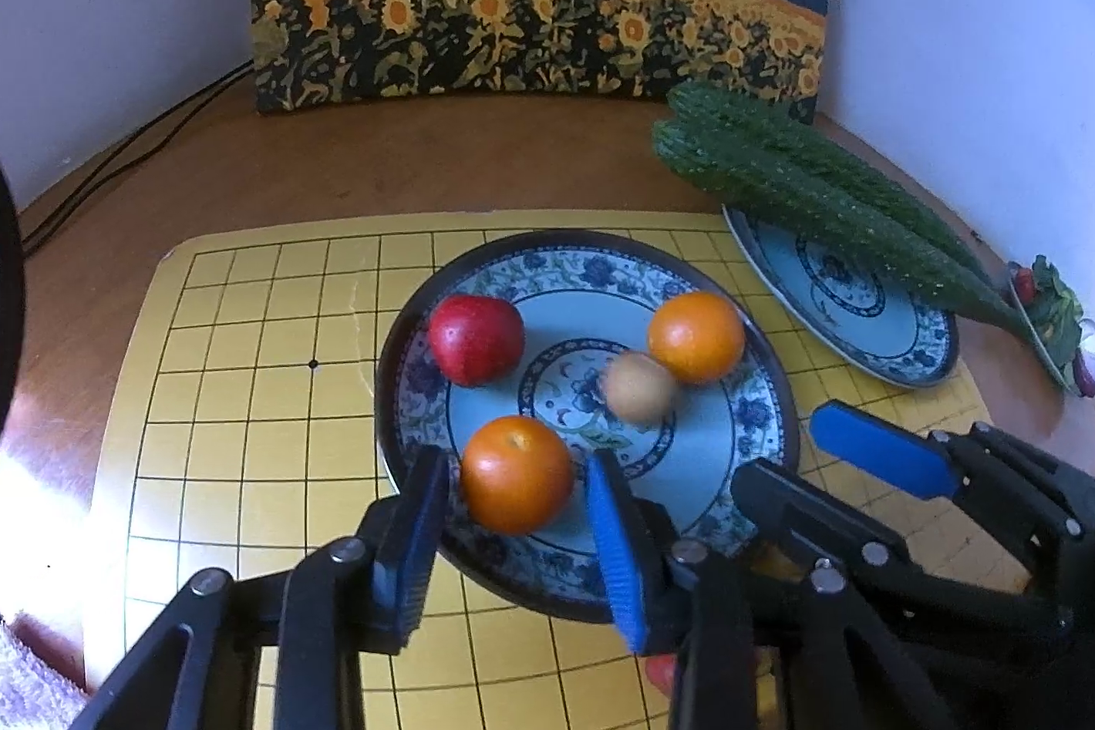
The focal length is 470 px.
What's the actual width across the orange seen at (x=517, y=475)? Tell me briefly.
Around 1.1 inches across.

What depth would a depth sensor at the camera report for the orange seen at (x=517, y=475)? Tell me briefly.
Roughly 4.4 inches.

